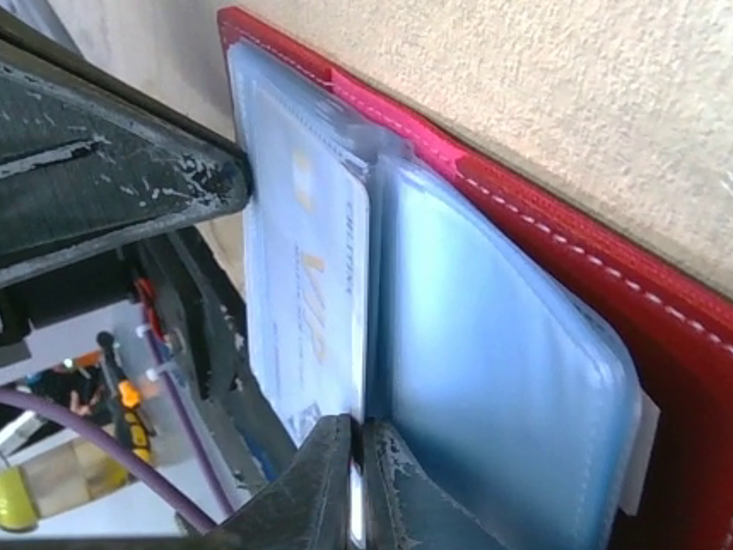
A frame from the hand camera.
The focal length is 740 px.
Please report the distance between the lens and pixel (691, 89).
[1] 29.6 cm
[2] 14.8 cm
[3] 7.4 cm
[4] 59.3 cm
[3]
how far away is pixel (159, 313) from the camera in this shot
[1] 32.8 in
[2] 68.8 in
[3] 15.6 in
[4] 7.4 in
[3]
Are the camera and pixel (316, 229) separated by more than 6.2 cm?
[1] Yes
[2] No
[1]
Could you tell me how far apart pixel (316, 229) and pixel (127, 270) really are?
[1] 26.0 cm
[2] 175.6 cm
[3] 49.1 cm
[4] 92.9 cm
[1]
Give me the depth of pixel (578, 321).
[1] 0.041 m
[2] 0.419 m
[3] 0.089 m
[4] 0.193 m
[3]
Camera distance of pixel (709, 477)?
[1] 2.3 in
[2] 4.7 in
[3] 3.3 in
[3]
